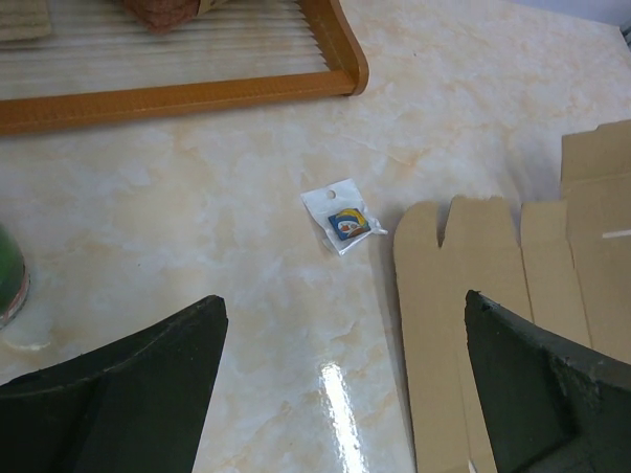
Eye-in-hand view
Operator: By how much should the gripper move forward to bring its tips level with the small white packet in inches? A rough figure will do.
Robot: About 7 inches
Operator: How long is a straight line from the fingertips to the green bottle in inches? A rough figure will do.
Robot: About 7 inches
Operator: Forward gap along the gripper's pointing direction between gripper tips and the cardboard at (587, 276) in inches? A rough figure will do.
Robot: About 6 inches
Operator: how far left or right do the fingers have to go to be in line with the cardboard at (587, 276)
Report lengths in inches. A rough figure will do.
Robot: Right: 9 inches
